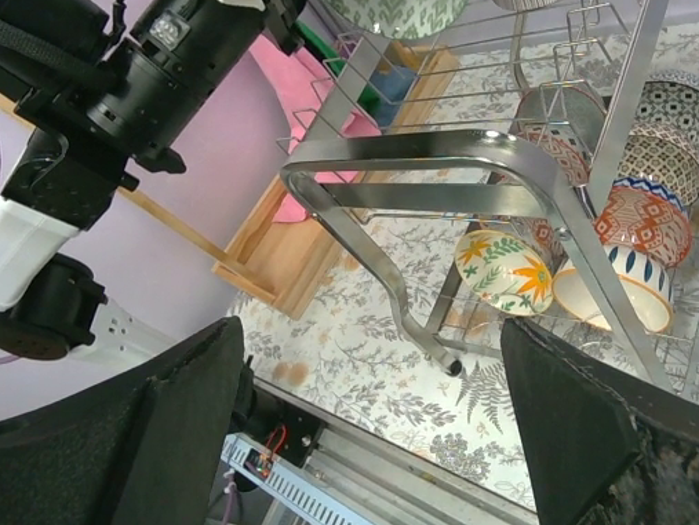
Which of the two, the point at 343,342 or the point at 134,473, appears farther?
the point at 343,342

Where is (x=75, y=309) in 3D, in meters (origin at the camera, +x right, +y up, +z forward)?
(-0.264, -0.045, 0.531)

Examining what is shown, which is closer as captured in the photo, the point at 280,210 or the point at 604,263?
the point at 604,263

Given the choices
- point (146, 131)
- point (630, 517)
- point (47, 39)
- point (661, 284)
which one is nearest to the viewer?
point (630, 517)

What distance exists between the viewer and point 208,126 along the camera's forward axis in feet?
3.311

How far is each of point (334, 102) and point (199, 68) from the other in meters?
0.178

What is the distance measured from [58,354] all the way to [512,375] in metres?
0.524

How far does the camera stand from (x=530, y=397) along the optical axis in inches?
4.28

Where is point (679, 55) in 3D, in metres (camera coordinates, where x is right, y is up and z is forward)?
(0.467, 0.293, 0.728)

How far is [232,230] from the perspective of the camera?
108.4 cm

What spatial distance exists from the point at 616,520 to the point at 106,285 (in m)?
0.968

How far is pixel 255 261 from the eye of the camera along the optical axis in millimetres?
1054

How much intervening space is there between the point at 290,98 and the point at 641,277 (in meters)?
0.496

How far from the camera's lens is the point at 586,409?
3.19 inches

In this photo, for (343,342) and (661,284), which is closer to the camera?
(661,284)

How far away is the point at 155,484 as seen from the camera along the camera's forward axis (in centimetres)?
8.3

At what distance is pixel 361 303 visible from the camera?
2.762 ft

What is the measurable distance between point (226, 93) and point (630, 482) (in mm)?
1051

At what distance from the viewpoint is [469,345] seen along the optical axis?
26.97 inches

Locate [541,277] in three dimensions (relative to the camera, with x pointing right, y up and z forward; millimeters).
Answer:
(221, -17, 611)

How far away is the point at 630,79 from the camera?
0.994 feet

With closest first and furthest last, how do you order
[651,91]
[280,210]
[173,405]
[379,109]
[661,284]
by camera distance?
1. [173,405]
2. [661,284]
3. [651,91]
4. [379,109]
5. [280,210]

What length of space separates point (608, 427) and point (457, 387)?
0.622 metres
